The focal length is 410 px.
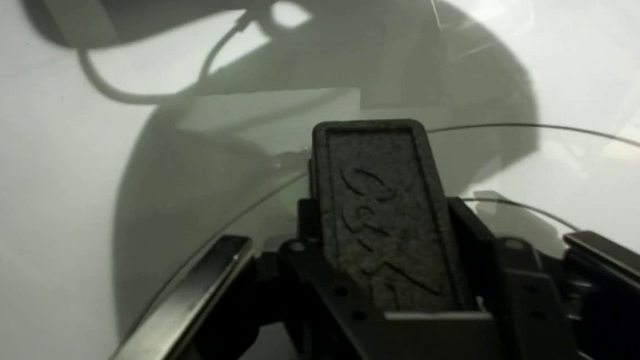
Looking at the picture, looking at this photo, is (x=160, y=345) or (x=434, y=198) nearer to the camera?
(x=160, y=345)

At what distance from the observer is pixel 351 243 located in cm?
14.3

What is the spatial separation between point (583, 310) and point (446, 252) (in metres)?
0.040

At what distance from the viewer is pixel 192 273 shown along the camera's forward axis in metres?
0.108

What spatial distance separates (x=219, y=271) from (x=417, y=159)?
9.4 centimetres

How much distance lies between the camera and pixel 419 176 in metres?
0.161

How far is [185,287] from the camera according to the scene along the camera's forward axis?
102mm

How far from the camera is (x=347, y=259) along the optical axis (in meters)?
0.139

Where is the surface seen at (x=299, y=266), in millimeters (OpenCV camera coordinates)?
(-6, 23, 111)

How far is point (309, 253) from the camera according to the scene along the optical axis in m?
0.118

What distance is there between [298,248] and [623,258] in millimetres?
91

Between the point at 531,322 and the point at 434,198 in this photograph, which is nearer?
the point at 531,322

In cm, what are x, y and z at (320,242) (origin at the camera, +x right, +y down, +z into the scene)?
(0.0, 2.1, 13.9)

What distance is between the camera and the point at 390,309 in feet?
0.423

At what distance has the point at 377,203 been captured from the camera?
6.01 inches

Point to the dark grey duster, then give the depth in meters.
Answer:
[386, 215], 0.150 meters

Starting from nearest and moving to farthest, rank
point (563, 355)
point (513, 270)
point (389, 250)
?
point (563, 355) → point (513, 270) → point (389, 250)

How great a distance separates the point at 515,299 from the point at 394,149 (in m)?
0.087
